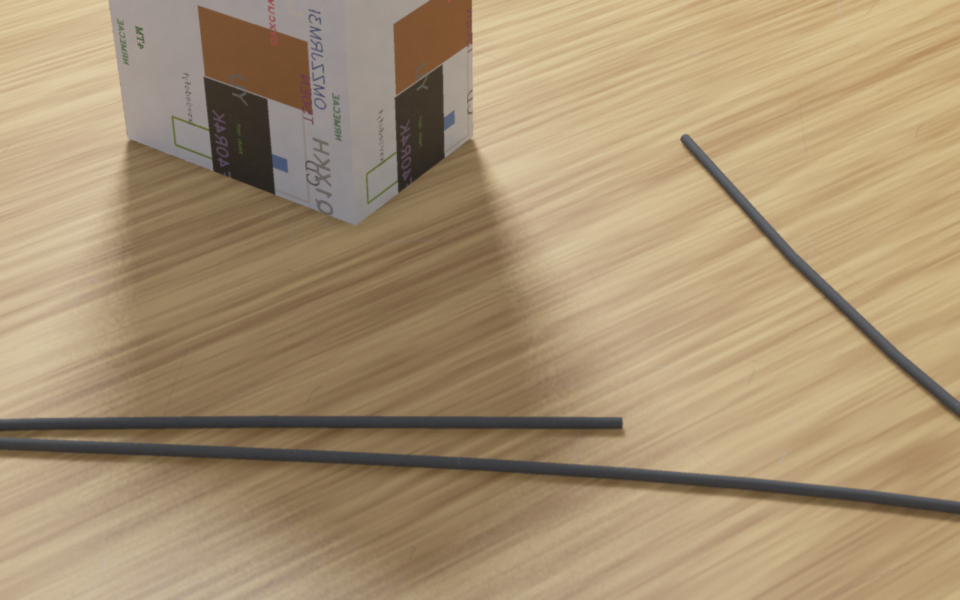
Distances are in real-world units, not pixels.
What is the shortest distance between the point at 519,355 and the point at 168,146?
0.480 feet

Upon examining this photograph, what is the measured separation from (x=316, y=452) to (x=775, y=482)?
0.111 m

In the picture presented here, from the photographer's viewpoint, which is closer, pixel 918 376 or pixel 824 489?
pixel 824 489

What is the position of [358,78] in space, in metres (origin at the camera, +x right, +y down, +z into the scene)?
(-0.034, -0.061, 0.508)

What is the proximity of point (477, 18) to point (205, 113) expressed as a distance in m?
0.131

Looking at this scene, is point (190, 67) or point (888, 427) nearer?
point (888, 427)

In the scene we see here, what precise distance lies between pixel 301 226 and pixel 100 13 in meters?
0.158

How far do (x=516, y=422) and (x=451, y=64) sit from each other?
13.7cm

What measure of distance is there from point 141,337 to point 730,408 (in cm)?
15.7

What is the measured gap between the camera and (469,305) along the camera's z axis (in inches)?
19.71

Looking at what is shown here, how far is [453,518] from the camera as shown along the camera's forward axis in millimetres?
432

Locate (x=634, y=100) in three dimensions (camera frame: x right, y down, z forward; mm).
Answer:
(50, -64, 592)

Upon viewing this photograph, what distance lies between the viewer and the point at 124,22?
54.5 centimetres

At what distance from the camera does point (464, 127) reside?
1.856ft

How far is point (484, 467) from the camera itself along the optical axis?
17.46 inches

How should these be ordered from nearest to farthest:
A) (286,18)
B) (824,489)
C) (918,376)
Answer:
1. (824,489)
2. (918,376)
3. (286,18)

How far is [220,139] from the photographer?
54.7 centimetres

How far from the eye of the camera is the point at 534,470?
1.452ft

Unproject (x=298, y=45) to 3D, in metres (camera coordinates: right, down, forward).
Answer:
(-0.050, -0.070, 0.508)

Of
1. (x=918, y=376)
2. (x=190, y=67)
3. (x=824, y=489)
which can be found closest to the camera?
(x=824, y=489)

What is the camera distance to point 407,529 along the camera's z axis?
429 millimetres

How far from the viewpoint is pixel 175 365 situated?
0.480m

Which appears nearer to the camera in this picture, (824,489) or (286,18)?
(824,489)
